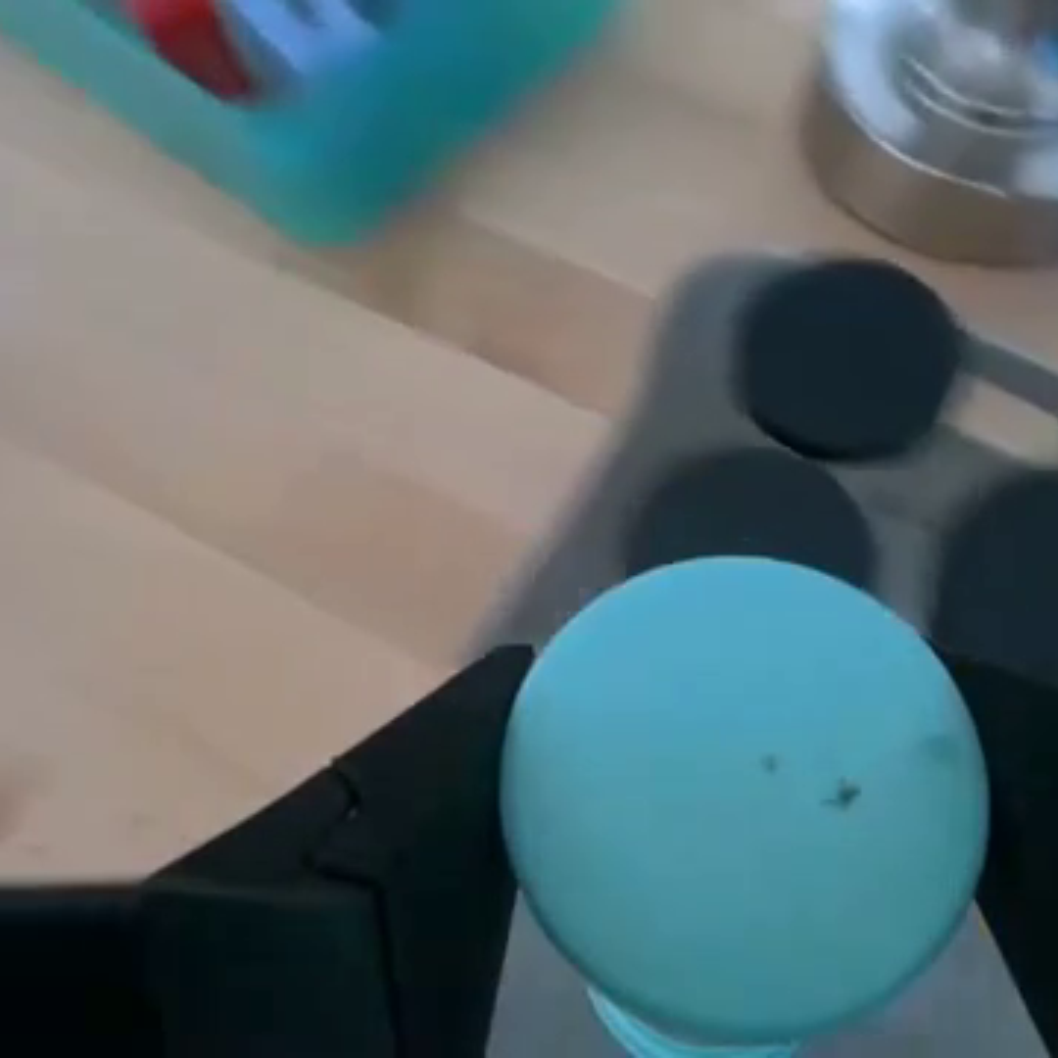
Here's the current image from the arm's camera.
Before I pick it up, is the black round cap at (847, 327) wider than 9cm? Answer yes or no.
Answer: no
